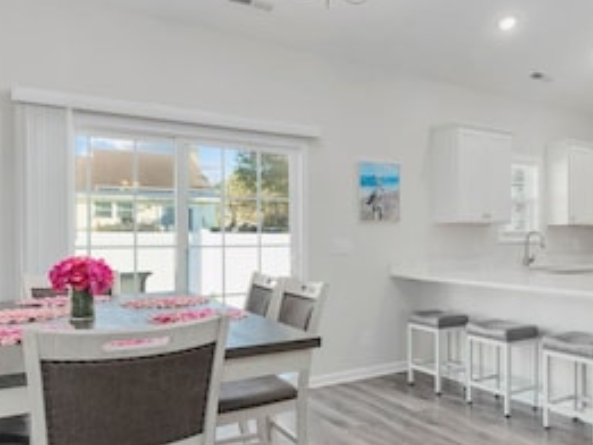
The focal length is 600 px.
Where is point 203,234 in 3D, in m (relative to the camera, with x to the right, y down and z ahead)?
(-0.61, 0.10, 4.69)

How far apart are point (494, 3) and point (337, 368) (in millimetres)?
3216

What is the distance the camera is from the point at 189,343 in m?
1.70

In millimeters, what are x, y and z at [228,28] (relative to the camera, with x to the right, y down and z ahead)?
(-425, -1418, 4676)

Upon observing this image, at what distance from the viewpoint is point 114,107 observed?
4.27 metres

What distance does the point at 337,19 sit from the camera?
466cm

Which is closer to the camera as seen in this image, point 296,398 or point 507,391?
point 296,398

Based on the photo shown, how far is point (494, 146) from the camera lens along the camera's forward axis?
17.7 feet

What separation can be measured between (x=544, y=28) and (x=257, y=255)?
310 centimetres

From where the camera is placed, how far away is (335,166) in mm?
5060

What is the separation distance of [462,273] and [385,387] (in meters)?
1.15

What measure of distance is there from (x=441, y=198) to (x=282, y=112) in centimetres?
162

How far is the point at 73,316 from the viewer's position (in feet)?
8.74

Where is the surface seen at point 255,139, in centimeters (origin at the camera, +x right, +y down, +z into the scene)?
(-24, -63, 482)

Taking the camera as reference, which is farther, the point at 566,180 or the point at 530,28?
the point at 566,180

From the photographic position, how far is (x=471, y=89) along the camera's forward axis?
18.8 feet

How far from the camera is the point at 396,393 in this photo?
4.51m

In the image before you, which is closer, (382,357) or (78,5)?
(78,5)

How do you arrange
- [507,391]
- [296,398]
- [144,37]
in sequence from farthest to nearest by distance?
1. [144,37]
2. [507,391]
3. [296,398]

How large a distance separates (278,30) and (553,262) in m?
3.74

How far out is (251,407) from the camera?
248 centimetres

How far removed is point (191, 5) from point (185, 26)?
8.9 inches

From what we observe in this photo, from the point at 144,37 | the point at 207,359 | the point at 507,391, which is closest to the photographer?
the point at 207,359
